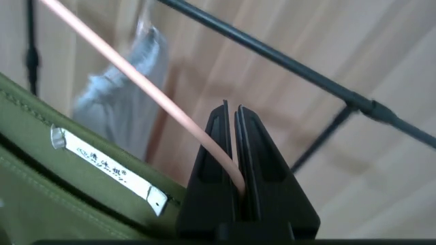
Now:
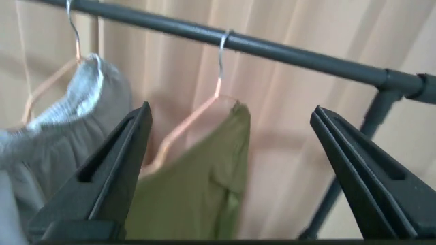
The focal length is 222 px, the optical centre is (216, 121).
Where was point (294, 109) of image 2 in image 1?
[290, 97]
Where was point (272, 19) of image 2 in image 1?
[290, 22]
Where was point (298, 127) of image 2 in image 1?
[289, 112]
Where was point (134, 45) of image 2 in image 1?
[173, 16]
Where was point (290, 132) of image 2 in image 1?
[282, 114]
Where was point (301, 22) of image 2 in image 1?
[312, 30]
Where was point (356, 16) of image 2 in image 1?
[357, 35]
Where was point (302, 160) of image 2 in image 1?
[286, 138]
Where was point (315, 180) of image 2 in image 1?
[292, 156]
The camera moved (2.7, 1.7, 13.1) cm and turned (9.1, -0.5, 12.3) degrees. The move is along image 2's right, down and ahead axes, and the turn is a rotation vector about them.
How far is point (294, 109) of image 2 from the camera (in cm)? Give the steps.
Match in image 1: (290, 97)
Lens distortion: small
Corrected for the turn = (290, 97) rotated by (-9.1, 0.5, -12.3) degrees = (288, 117)
Parallax in y = 117 - 109 = 8 px, too small to triangulate
Depth ≈ 54.5 cm
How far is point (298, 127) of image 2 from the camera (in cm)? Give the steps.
Match in image 1: (289, 112)
Lens distortion: small
Corrected for the turn = (289, 112) rotated by (-9.1, 0.5, -12.3) degrees = (291, 131)
Parallax in x = 291 - 298 = -7 px, too small to triangulate
Depth ≈ 56.7 cm
